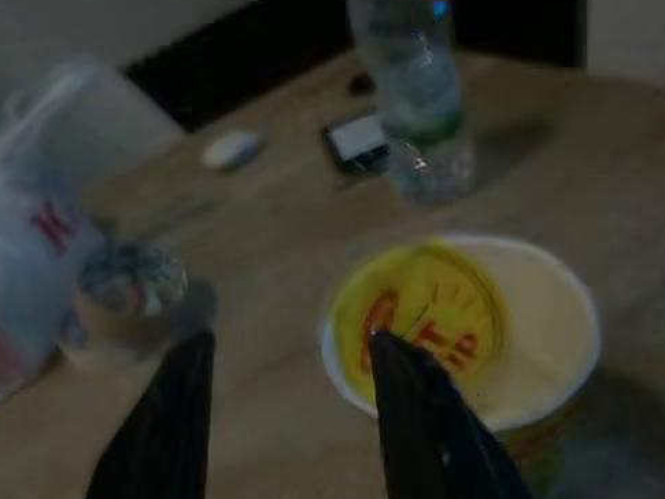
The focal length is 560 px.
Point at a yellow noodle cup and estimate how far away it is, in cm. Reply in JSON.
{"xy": [499, 310], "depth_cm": 21.3}
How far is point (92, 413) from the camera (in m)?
0.39
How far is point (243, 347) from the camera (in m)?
0.38
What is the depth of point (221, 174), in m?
0.58
